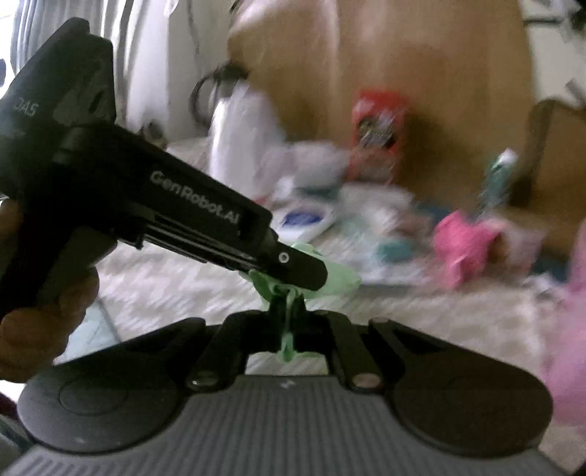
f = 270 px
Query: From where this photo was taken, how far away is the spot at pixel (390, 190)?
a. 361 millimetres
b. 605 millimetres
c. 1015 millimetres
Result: a.
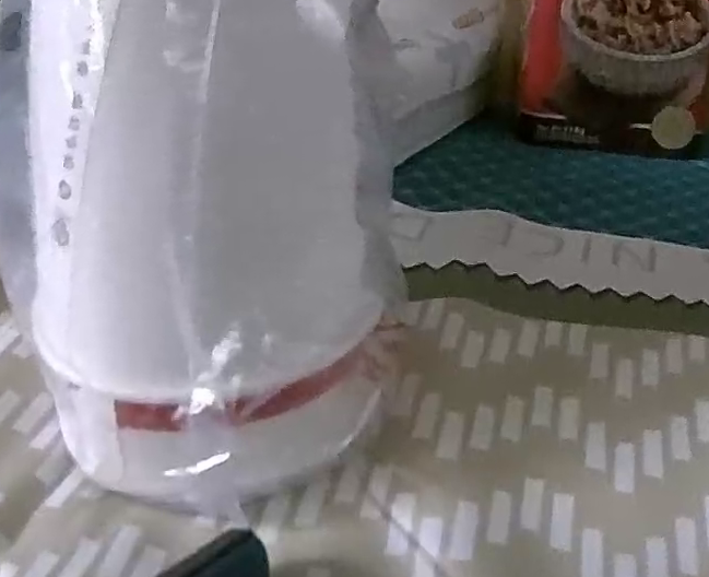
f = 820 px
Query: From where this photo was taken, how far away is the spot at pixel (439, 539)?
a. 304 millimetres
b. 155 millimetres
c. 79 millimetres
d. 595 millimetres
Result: b.
